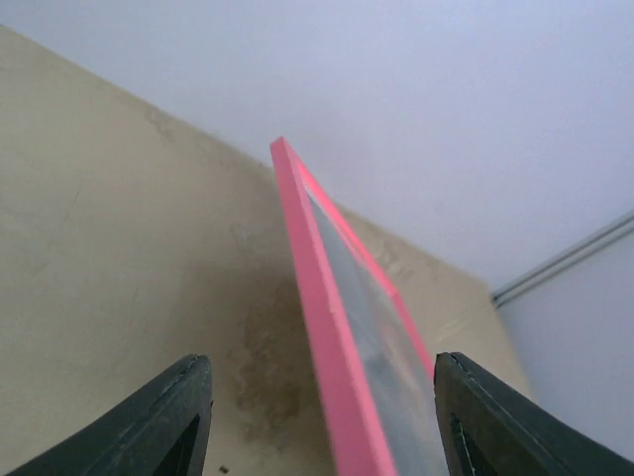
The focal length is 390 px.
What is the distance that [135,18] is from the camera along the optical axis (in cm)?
48.5

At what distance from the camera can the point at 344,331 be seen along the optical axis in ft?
0.750

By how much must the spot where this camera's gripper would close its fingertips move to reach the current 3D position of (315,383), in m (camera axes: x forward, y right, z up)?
(0.344, -0.005, -0.130)

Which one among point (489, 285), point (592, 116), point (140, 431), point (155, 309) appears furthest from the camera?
point (489, 285)

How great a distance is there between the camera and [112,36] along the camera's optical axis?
50.0cm

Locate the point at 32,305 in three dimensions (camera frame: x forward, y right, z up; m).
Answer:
(0.321, -0.240, -0.056)

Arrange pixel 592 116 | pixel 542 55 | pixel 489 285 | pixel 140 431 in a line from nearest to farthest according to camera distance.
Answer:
pixel 140 431 → pixel 542 55 → pixel 592 116 → pixel 489 285

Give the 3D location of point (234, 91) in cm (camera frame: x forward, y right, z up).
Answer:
(56.1, -12.2, 21.4)

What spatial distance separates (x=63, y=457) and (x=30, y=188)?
421mm

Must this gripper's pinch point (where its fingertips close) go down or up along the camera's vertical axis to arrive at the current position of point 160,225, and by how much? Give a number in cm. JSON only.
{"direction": "up", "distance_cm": 5.0}

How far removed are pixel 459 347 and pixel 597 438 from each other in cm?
30.2

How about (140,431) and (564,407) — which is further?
(564,407)

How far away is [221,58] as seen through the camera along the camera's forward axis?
52.5 centimetres

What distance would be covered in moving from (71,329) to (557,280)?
92.2 centimetres

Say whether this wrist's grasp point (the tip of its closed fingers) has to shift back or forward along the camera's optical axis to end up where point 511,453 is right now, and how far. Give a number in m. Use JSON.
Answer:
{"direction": "back", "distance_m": 0.032}

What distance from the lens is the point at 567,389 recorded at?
2.493 feet

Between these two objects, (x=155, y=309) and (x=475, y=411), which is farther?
(x=155, y=309)

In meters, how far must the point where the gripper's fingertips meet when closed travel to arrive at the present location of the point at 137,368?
0.306

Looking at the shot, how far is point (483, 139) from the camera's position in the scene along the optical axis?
0.632 meters

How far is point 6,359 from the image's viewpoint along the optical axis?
29.0 centimetres

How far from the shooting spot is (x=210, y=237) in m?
0.486

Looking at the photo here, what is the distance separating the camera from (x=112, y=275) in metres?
0.380

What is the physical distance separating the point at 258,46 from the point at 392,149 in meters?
0.264

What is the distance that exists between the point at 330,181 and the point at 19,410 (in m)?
0.526

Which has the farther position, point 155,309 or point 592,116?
point 592,116

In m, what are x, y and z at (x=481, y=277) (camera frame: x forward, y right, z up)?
(0.914, 0.387, -0.090)

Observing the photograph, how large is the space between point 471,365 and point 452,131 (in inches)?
23.65
